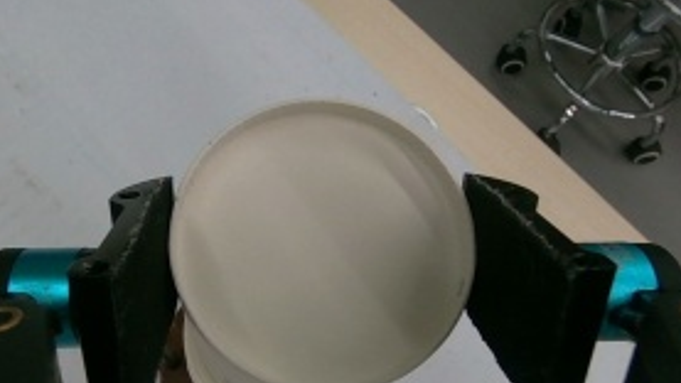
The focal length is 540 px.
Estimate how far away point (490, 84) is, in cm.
123.6
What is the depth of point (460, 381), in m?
0.327
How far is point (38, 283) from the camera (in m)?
0.081
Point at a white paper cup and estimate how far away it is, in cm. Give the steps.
Location: (323, 234)
Edge pixels: (177, 284), (470, 236)
Size in pixels = √((470 - 177)² + (284 - 236)²) = 297 px
True size ≈ 5.4 cm
Distance = focal length × true size / size in pixels = 540 × 5.4 / 297 = 9.8 cm
